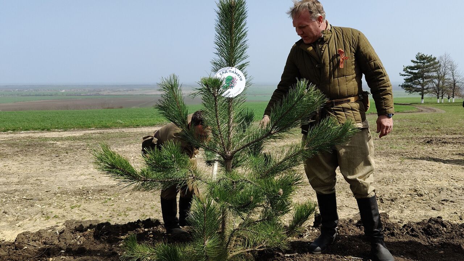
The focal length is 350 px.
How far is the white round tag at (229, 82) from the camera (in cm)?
209.8
